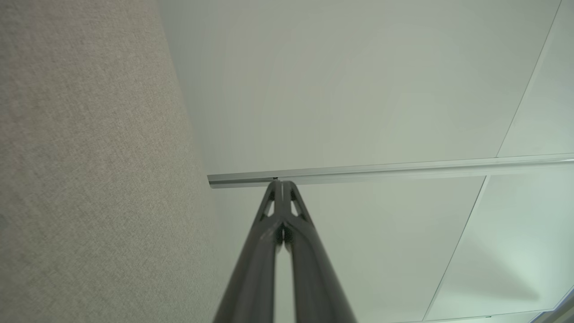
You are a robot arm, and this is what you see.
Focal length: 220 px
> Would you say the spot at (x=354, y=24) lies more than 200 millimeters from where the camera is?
yes
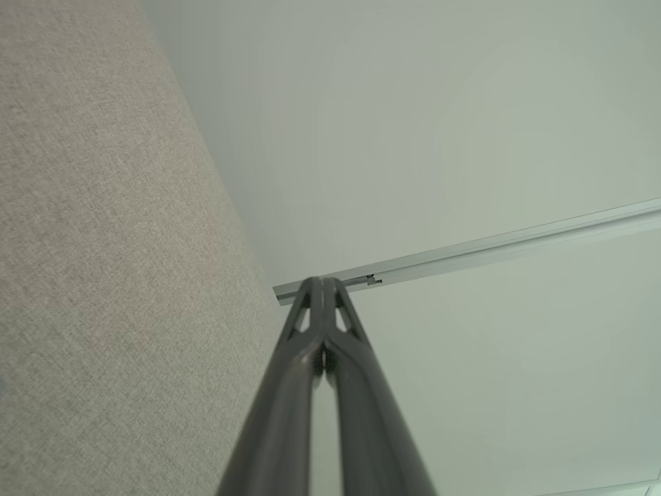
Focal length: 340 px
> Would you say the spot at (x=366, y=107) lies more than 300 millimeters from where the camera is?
yes
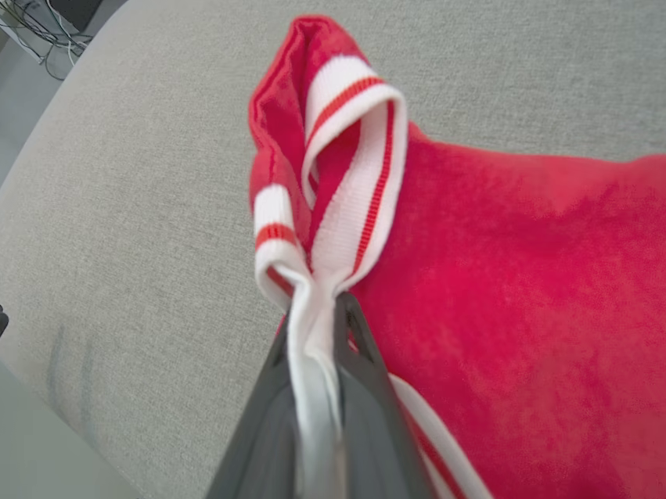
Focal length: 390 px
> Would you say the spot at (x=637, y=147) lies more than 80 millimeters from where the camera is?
yes
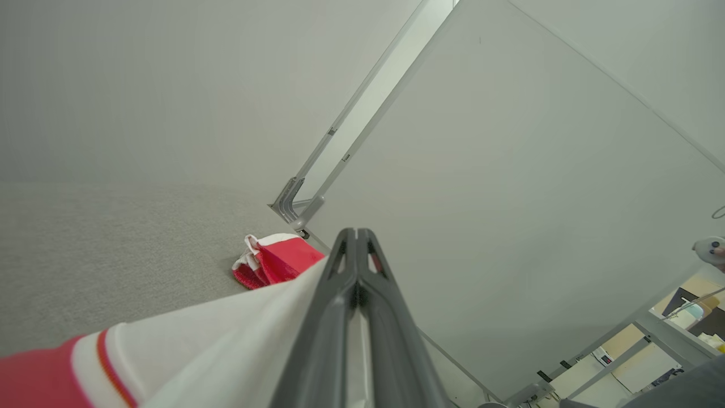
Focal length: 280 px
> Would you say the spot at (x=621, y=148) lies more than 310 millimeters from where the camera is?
yes
